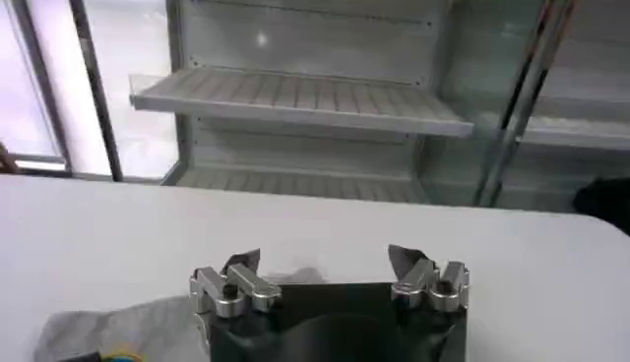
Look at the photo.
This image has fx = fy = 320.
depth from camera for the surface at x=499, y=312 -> 0.231 meters
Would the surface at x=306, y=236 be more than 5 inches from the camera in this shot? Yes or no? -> yes
